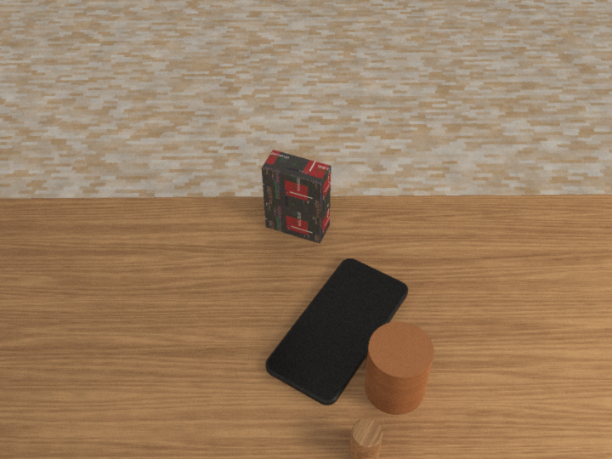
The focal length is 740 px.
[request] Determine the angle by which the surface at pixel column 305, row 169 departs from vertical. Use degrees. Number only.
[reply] 90
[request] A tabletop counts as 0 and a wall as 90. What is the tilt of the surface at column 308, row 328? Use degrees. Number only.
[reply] 0
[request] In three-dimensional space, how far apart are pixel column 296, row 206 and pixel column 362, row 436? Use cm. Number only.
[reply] 26
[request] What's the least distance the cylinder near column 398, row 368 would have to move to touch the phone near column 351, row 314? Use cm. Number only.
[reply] 1
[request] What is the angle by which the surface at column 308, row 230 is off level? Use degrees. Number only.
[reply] 90
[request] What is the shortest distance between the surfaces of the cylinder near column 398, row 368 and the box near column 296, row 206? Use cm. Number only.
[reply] 16
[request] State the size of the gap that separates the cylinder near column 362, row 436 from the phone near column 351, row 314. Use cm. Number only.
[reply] 4
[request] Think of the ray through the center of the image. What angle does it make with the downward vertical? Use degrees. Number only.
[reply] 41
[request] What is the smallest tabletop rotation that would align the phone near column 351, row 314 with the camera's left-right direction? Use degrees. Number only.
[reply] 58
